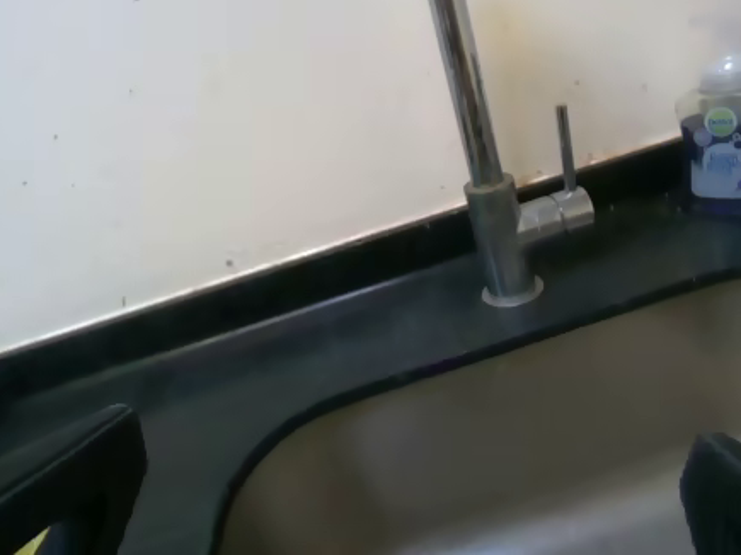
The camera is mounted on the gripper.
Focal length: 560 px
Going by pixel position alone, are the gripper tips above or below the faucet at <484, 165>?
below
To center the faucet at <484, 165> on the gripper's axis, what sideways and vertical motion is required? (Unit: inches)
1.7 in to the right, then 2.0 in down
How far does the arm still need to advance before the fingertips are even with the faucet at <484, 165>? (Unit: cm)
29.4 cm
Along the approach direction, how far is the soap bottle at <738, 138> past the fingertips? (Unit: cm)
33.6 cm
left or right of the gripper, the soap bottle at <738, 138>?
right
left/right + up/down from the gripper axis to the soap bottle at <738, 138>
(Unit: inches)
9.2 in to the right, then 1.7 in down
